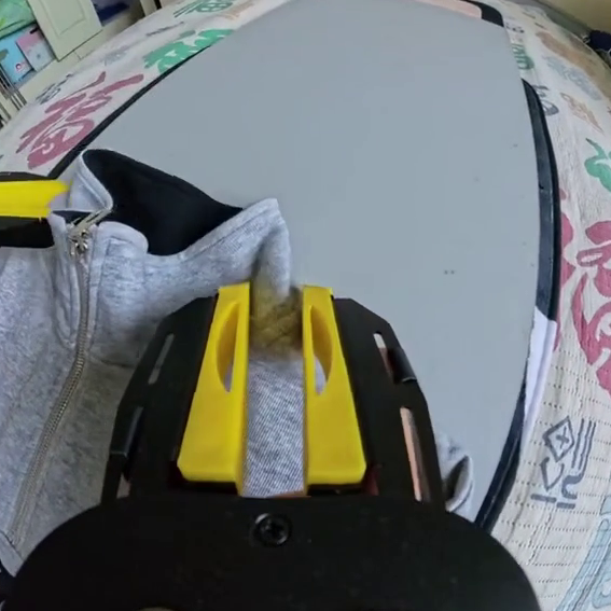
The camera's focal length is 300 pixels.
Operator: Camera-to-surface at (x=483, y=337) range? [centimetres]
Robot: approximately 18.7 centimetres
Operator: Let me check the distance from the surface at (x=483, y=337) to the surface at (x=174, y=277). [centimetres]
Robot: approximately 20.5 centimetres
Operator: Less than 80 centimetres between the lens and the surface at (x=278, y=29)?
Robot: yes
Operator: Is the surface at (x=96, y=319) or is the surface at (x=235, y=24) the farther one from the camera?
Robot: the surface at (x=235, y=24)
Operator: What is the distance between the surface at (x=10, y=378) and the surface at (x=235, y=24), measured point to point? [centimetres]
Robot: approximately 64.3 centimetres
